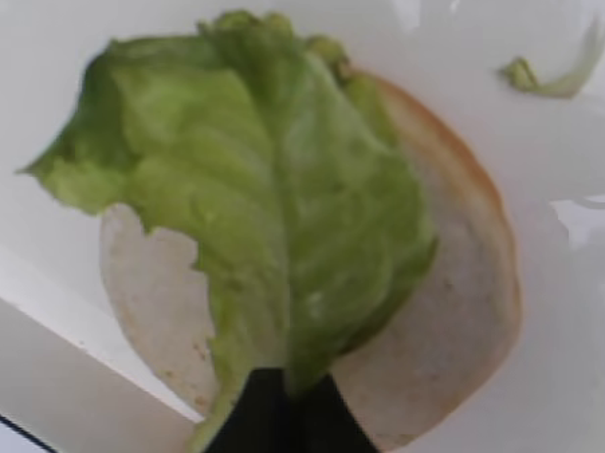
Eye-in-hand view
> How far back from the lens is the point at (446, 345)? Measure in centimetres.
Its depth is about 13.7 centimetres.
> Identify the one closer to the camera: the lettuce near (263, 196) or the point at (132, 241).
I'd say the lettuce near (263, 196).
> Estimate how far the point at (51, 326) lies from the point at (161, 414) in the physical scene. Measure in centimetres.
approx 3.8 centimetres
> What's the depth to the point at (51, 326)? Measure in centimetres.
It's 17.7 centimetres away.
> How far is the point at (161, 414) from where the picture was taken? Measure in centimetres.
It's roughly 17.8 centimetres from the lens.
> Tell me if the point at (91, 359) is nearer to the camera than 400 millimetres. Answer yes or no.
Yes
